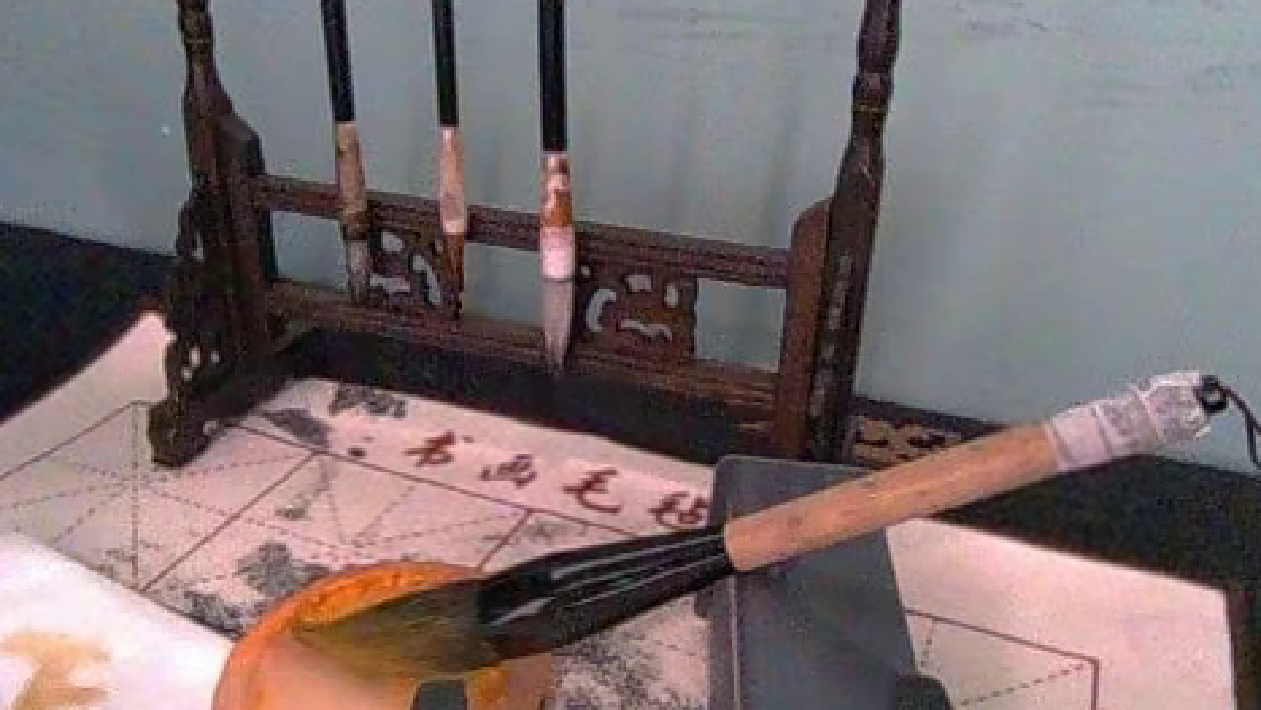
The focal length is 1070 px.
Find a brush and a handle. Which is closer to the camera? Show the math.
Brush: pixel (549, 603), depth ≈ 28.1 cm
Handle: pixel (1157, 414), depth ≈ 22.7 cm
Comparison: 22.7 < 28.1
Closer to the camera: handle
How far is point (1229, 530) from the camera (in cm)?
40.0
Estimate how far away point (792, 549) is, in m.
0.262
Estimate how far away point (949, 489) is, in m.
0.244
